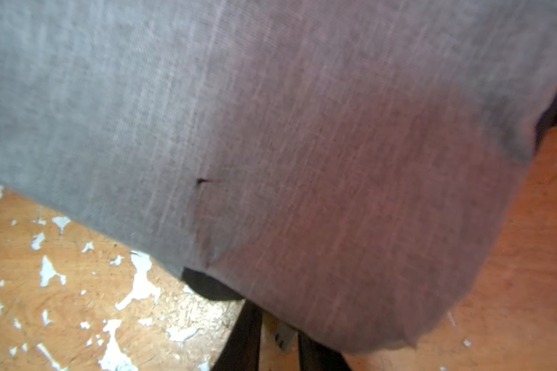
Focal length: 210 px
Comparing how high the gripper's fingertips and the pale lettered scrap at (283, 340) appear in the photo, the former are higher.
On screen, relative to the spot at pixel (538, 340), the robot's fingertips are higher.
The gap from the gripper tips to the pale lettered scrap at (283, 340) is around 0.7 inches.
